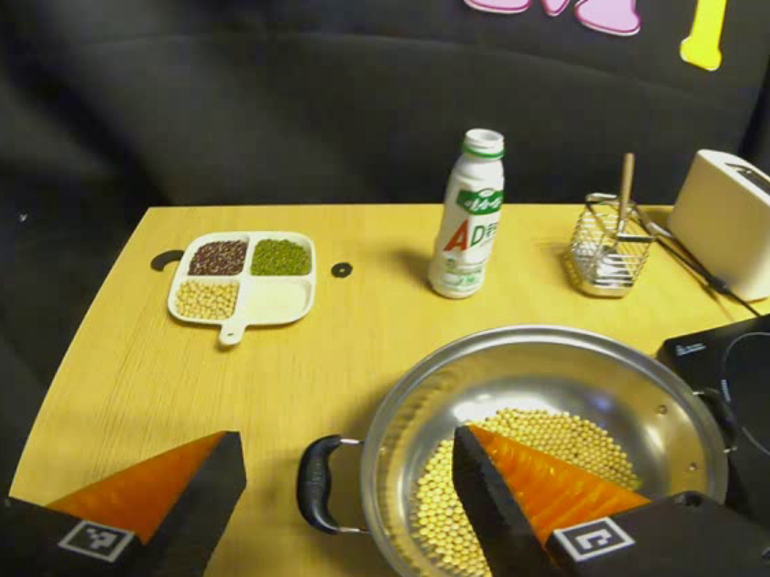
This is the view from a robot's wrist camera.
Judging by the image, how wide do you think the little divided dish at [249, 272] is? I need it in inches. 6.4
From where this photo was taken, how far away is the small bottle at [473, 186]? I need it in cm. 40.3
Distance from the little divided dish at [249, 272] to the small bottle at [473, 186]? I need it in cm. 26.8
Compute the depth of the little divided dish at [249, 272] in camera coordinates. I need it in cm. 49.2
